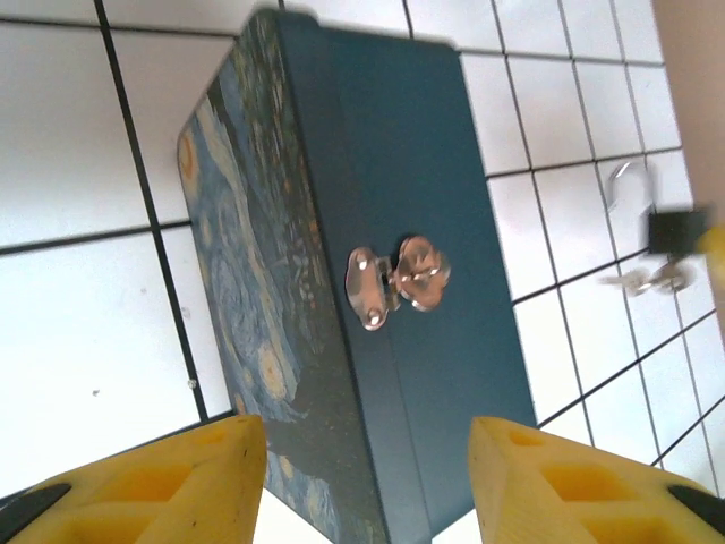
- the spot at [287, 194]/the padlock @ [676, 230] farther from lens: The padlock @ [676, 230].
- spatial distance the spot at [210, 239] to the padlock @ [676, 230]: 25 cm.
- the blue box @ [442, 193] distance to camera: 15 cm.
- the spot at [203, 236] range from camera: 21 cm.
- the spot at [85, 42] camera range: 21 cm.
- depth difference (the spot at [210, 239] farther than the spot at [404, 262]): 7 cm.
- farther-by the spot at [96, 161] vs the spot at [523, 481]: 14 cm.
